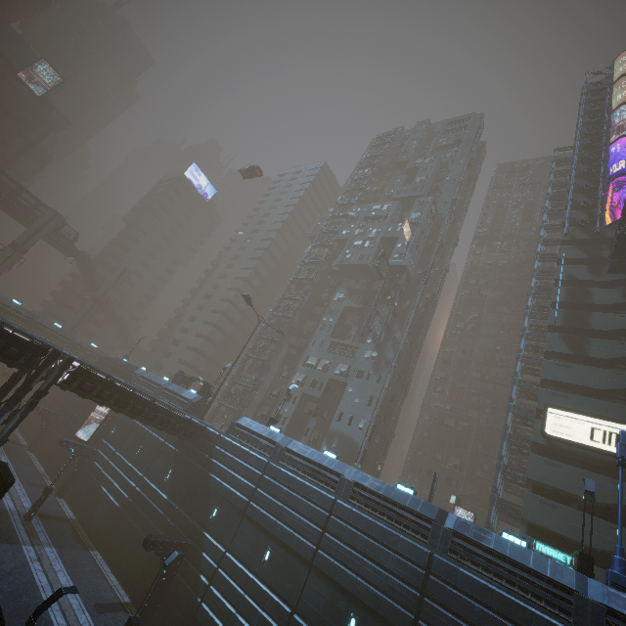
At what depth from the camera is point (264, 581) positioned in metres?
19.2

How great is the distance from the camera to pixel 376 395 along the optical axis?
3806 cm

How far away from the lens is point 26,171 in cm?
7144

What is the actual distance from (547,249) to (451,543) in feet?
226

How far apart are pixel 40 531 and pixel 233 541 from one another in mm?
16041

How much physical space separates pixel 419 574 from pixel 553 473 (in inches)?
635

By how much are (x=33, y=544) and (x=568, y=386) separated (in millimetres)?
44528

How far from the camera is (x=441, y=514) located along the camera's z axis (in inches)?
697

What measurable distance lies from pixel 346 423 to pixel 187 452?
719 inches

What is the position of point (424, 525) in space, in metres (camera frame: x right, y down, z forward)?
(6.26, 11.89, 17.50)

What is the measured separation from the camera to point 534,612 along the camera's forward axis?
44.1ft

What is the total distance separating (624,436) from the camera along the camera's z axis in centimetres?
1589

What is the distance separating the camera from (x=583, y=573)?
50.1 feet

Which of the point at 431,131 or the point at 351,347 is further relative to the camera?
the point at 431,131

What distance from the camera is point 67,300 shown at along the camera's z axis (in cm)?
6706

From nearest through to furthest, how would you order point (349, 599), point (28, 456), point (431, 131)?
1. point (349, 599)
2. point (28, 456)
3. point (431, 131)

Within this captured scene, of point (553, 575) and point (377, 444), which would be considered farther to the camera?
point (377, 444)

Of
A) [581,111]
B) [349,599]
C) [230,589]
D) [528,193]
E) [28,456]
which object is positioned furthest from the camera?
[528,193]

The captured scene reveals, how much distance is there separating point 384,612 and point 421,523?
175 inches

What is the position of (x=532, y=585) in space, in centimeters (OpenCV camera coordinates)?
(1010, 1252, 1439)

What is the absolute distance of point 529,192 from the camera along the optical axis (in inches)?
3108

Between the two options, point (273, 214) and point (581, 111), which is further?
point (273, 214)

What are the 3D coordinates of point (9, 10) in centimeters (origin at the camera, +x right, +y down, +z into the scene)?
(-7289, -7266, 7512)
